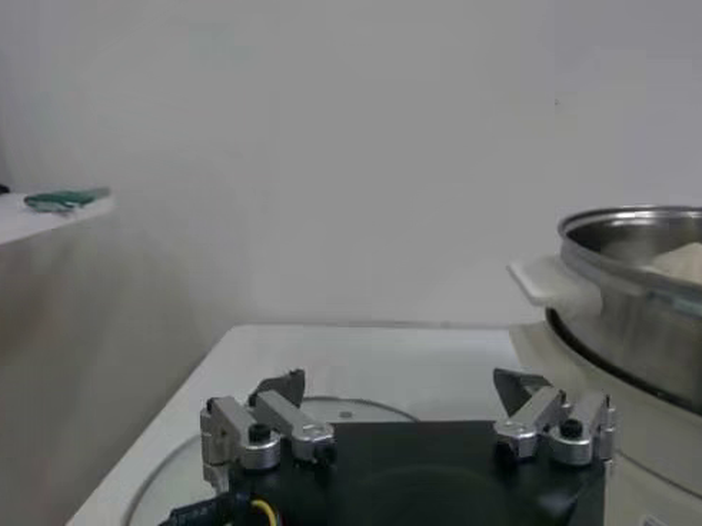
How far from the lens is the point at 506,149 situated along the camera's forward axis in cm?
62.1

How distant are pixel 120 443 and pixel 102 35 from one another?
0.646m

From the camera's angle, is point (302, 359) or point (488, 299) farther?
point (488, 299)

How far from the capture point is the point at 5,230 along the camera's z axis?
445 mm

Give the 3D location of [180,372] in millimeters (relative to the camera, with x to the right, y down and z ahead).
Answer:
(-275, 178, 775)

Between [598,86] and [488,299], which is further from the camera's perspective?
[488,299]

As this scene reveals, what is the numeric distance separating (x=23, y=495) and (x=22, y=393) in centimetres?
22.1

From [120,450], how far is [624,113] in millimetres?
950

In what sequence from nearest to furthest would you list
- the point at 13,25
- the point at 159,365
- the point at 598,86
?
the point at 598,86 < the point at 13,25 < the point at 159,365

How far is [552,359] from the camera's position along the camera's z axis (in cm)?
32.9

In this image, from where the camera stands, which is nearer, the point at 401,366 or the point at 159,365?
the point at 401,366

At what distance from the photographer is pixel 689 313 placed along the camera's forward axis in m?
0.239

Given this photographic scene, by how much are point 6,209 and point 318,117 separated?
1.222 ft

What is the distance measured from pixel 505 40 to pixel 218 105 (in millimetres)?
385

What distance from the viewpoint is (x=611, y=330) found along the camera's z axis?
286 millimetres

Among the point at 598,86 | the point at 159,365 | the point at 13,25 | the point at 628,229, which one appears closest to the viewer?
the point at 628,229

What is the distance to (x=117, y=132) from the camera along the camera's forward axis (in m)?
0.672

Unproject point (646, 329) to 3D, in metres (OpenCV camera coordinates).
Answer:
(0.172, 0.039, 0.261)

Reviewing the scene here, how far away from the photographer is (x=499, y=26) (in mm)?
578

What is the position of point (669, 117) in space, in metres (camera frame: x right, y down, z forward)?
(0.417, -0.190, 0.589)

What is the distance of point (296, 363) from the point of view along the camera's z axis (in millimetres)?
611

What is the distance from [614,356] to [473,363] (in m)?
0.319

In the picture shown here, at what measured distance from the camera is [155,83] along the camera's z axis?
0.647 meters
